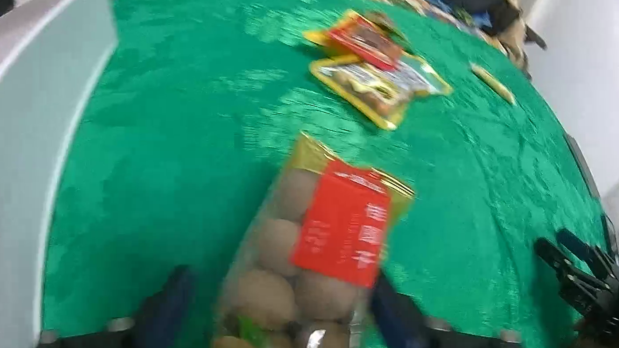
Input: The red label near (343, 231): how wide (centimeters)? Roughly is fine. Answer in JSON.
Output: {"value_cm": 3}
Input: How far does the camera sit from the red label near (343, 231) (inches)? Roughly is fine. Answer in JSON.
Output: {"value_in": 4}
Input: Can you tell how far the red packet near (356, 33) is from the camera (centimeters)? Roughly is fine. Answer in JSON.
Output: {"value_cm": 26}
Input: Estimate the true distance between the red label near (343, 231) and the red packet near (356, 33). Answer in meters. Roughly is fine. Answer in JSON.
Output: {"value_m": 0.25}
